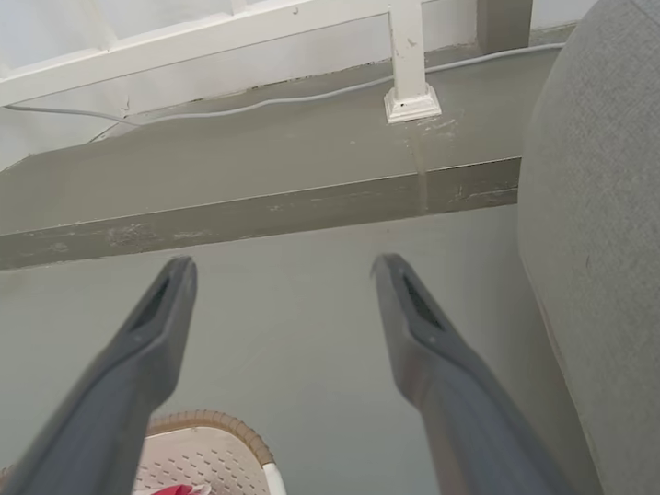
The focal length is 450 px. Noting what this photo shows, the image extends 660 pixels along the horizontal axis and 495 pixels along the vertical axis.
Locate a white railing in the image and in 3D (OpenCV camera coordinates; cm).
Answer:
(325, 2), at (-0.4, -29.3, 52.9)

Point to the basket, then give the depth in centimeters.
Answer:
(214, 460), 33.1 centimeters

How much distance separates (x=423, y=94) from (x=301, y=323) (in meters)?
0.351

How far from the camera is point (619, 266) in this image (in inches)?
8.97

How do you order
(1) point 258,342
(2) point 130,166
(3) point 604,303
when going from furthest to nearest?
1. (2) point 130,166
2. (1) point 258,342
3. (3) point 604,303

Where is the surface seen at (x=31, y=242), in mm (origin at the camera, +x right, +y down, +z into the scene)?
(-463, -7, 646)

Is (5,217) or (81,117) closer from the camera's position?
(5,217)

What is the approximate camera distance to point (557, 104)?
300mm

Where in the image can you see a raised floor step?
(196, 212)

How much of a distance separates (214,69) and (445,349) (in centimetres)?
86.2

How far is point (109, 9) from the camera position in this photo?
747 mm

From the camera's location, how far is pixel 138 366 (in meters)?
0.075

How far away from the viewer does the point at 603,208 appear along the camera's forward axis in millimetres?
241

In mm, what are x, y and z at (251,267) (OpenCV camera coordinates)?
(-103, 27, 593)

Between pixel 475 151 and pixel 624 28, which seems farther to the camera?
pixel 475 151

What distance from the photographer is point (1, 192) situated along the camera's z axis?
2.407 ft

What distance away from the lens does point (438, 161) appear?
0.558 metres

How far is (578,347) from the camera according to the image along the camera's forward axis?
0.940 ft

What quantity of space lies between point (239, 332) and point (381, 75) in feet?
1.558

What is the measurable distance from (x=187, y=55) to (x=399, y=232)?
14.21 inches
